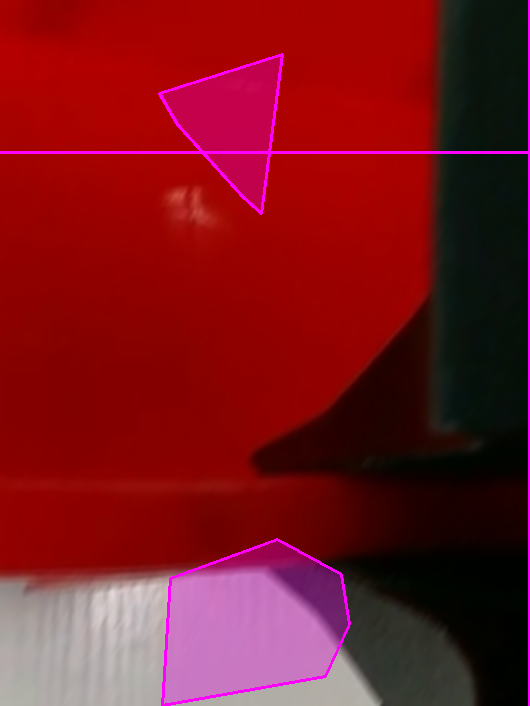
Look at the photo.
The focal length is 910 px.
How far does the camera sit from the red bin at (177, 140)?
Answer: 0.214 m
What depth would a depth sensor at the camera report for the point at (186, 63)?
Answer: 0.217 m
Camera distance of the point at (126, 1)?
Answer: 0.196 m
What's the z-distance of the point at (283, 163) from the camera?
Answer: 0.225 m
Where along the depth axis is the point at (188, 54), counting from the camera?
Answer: 0.215 m
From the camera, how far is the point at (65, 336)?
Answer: 0.192 m
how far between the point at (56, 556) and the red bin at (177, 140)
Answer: 0.142 m
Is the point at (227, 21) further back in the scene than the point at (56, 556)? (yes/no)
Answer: Yes
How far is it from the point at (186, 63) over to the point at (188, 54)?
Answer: 0.003 m
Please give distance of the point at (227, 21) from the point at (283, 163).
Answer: 0.035 m
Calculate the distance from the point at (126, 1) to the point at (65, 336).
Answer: 0.071 m
